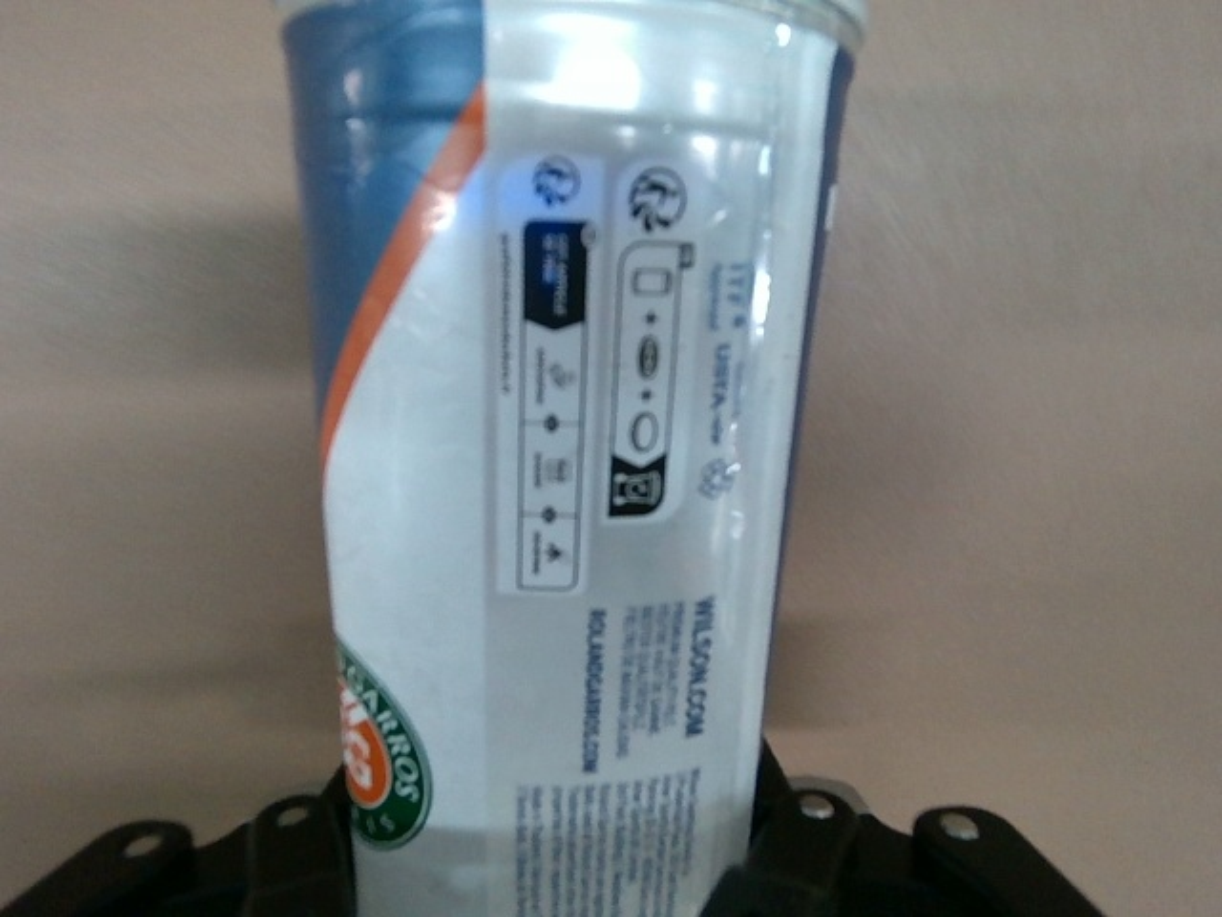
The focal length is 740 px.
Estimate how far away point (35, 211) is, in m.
0.14
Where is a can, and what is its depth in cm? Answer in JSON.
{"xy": [566, 199], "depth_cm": 7.4}
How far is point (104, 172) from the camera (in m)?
0.13
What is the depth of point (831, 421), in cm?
14.4
